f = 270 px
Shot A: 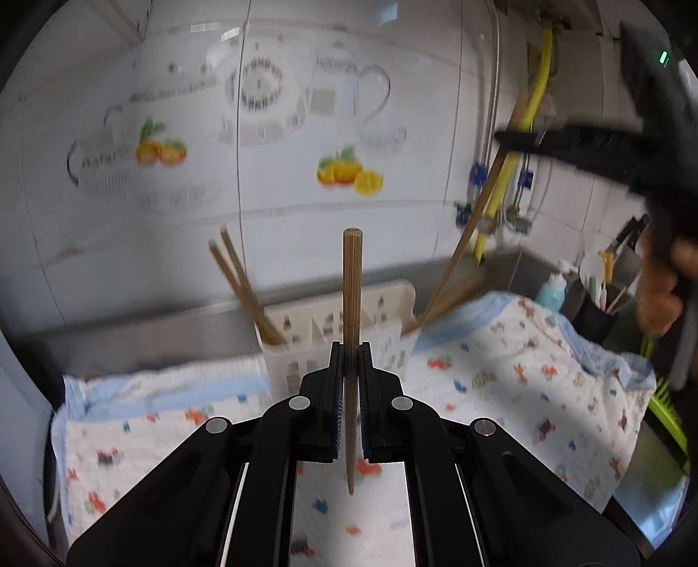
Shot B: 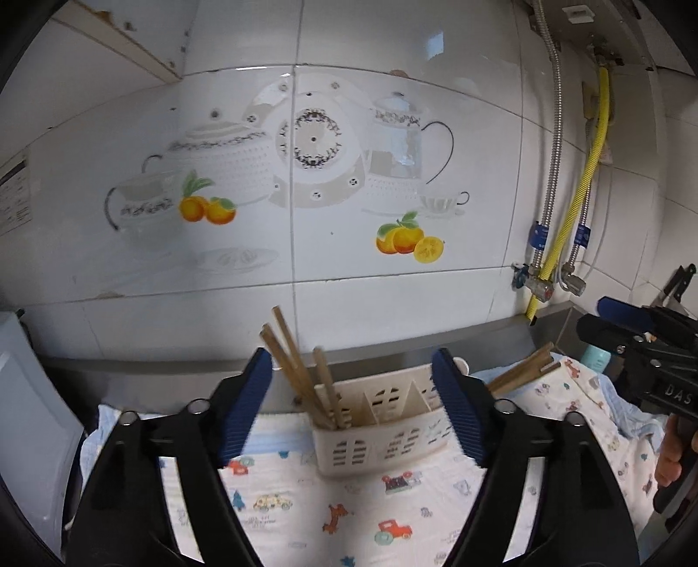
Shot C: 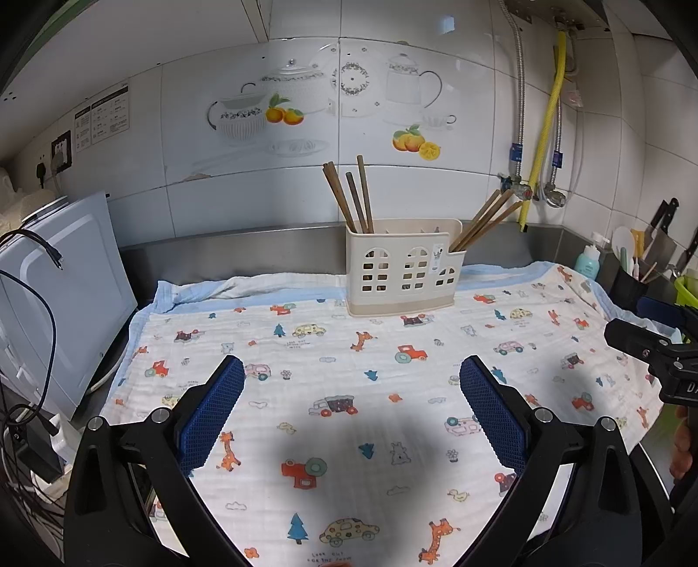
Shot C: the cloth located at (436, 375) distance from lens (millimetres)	324
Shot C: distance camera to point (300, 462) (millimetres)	220
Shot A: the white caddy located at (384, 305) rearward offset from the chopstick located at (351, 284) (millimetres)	244
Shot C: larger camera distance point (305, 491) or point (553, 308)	point (553, 308)
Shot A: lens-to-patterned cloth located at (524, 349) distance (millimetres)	438
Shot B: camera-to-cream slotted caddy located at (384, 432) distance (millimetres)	238
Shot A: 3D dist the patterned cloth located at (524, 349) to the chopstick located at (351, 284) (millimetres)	491
